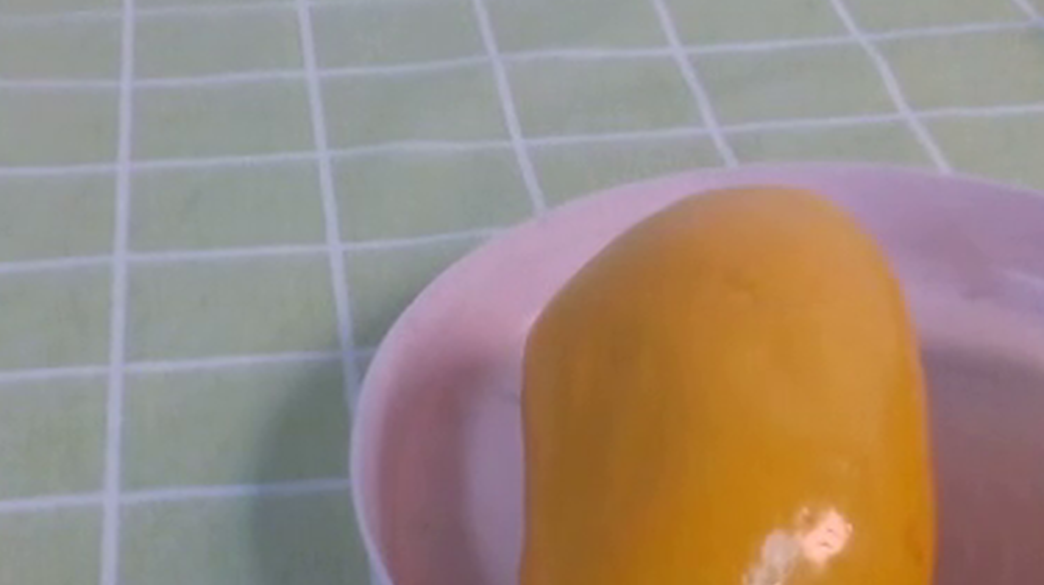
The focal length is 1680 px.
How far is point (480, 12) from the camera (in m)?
0.47
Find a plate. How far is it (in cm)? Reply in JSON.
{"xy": [1006, 268], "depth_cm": 35.0}
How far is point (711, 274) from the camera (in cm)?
25.7
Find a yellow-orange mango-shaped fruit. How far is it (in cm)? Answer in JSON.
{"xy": [728, 561], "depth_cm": 22.7}
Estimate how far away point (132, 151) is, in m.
0.41
